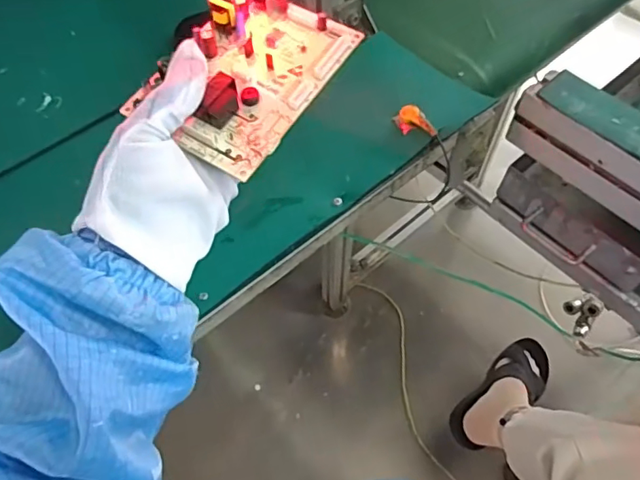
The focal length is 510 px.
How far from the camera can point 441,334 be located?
1141 mm

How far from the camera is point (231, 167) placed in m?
0.30

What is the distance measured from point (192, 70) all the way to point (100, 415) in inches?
7.42

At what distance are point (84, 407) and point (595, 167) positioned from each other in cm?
40.2

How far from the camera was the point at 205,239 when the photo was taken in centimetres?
30.5

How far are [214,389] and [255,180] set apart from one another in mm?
742

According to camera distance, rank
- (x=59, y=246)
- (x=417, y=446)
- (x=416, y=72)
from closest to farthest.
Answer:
(x=59, y=246), (x=416, y=72), (x=417, y=446)

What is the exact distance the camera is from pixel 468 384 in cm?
110.6

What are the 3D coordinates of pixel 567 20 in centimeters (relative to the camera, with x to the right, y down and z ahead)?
(25.0, -22.3, 52.5)

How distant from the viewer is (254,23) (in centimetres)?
35.4

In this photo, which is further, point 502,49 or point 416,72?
point 502,49

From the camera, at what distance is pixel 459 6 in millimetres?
529

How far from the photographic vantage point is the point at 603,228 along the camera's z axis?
457mm

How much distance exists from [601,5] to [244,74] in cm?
42.3

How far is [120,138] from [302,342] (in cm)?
88.5

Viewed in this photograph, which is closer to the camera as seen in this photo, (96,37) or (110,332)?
(110,332)

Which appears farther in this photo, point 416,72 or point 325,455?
point 325,455

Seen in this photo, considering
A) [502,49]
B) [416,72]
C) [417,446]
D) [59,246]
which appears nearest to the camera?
[59,246]

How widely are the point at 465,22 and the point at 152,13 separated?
33.8 cm

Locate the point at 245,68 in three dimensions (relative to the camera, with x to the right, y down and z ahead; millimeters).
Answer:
(-49, -113, 333)

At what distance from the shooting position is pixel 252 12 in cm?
35.7

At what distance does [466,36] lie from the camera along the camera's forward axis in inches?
19.89

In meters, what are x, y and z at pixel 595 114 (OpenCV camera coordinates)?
(0.215, -0.099, 0.408)
